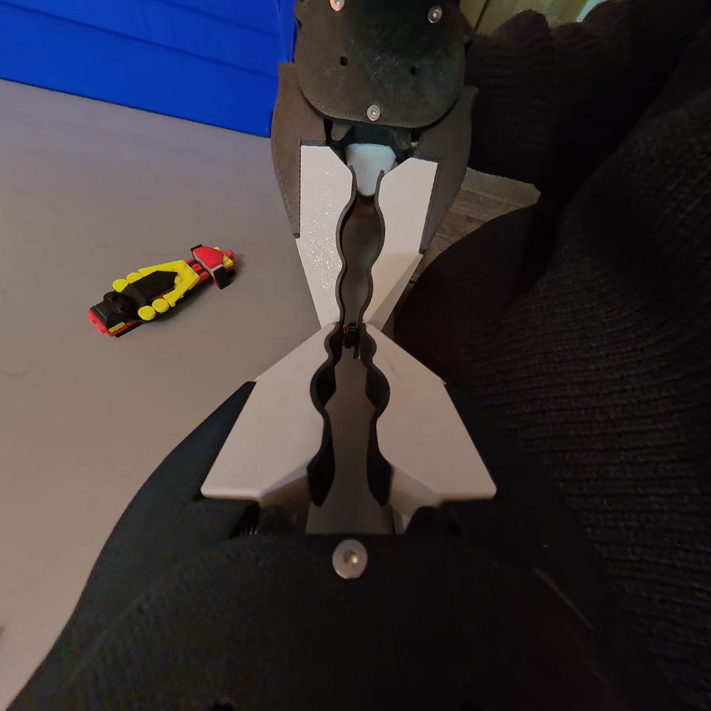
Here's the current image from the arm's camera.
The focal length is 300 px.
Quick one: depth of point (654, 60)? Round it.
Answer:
0.19 metres.
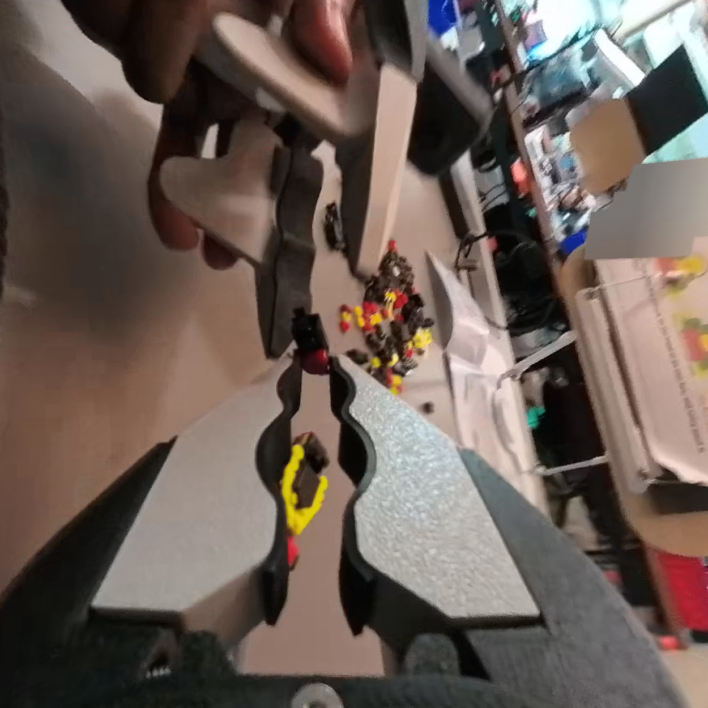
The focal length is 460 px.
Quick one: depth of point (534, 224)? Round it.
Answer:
2.12 metres.
